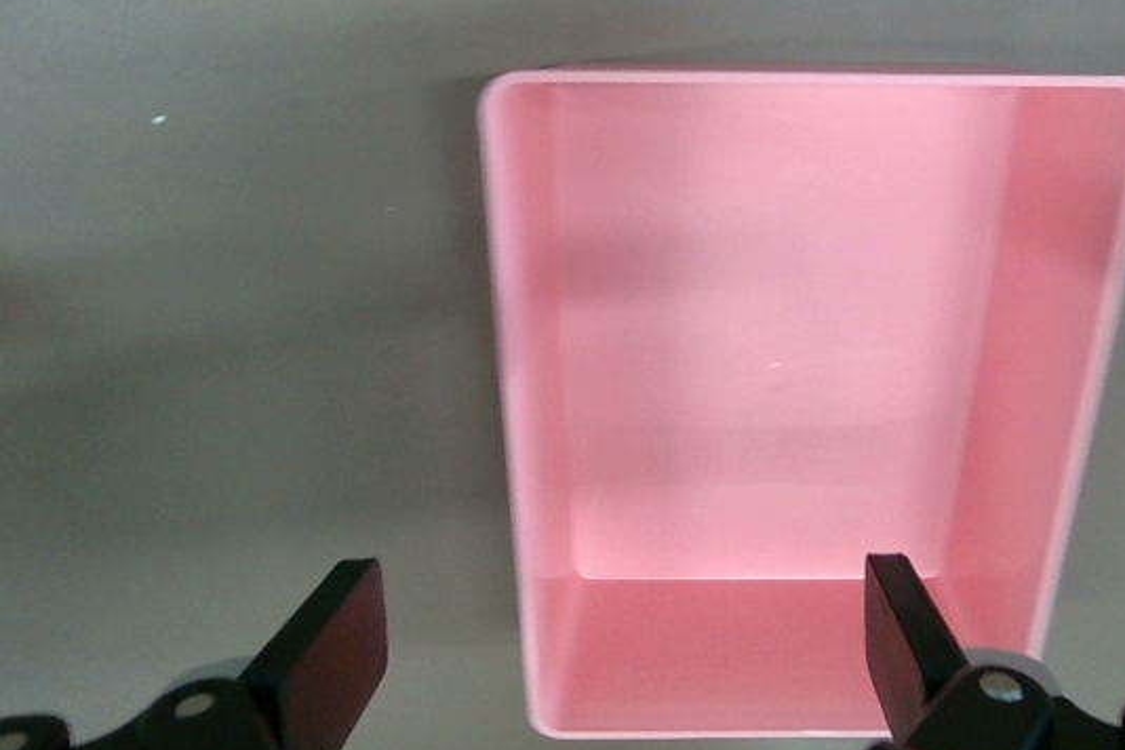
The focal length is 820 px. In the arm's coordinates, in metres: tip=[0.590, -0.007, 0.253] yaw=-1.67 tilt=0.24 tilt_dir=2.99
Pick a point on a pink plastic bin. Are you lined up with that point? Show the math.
Pink plastic bin: pixel (807, 306)
Going straight down, the gripper lands at: (658, 213)
Gap right in the image ~ 0.076 m
Gap up in the image ~ -0.052 m
Image right, in the arm's axes = (cos(yaw), sin(yaw)) = (cos(-1.67), sin(-1.67)) = (-0.099, -0.995)
Image up, in the arm's axes = (-sin(yaw), cos(yaw)) = (0.995, -0.099)
Move = gap right * image right + gap up * image up = 0.076 * (-0.099, -0.995) + (-0.052) * (0.995, -0.099) = (-0.059, -0.070) m
Target = tip + move = (0.590, -0.007) + (-0.059, -0.070) = (0.531, -0.077) m
Length of the move = sqrt((-0.059)**2 + (-0.070)**2) = 0.092 m
Lined up (within 0.02 m)? 0.092 >= 0.02, so no
